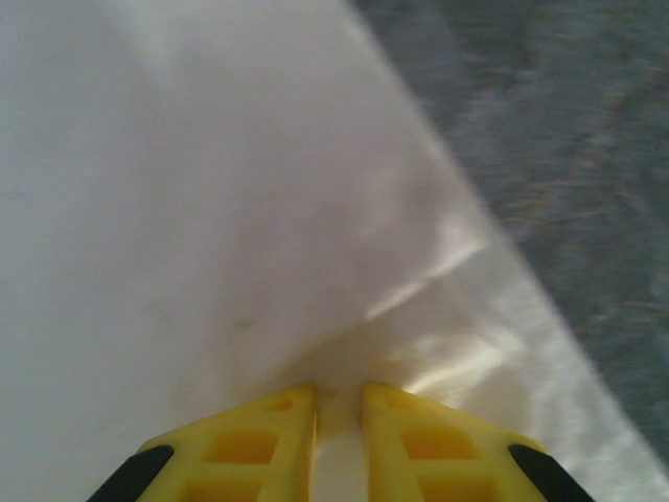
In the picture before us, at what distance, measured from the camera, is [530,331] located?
9.2cm

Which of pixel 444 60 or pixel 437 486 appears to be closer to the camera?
pixel 437 486

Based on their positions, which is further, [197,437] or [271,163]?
[271,163]

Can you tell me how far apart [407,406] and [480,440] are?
0.017m

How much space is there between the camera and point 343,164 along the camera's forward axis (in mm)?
87

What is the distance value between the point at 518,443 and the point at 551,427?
0.040 meters

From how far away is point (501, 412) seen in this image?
95 mm

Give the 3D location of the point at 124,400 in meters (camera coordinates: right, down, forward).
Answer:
(-0.052, 0.037, 0.099)

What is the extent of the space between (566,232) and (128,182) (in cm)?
9.6

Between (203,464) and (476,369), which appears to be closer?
(203,464)

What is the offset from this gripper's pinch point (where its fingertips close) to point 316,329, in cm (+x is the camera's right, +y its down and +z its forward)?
(-0.6, -1.6, 0.0)

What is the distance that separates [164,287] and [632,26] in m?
0.113

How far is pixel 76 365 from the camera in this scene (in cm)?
9.8

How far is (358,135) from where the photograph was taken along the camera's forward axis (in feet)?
0.283

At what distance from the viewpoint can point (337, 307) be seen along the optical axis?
0.303 feet

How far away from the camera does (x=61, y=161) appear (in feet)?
0.294

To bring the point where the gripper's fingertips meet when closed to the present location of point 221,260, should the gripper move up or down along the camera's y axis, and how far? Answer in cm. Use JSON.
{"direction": "up", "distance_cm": 3.2}

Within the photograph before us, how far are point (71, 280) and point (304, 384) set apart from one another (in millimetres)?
59

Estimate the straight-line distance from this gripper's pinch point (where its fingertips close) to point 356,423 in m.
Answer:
0.010

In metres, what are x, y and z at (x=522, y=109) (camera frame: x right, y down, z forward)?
(0.038, -0.029, 0.084)

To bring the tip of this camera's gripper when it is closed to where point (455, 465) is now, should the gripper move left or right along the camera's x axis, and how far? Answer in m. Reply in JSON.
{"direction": "right", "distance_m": 0.016}

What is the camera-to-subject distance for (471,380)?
3.70 inches

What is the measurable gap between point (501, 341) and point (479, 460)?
0.038 metres

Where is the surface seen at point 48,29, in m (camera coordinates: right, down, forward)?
(-0.061, -0.046, 0.085)

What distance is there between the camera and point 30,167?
0.090 meters
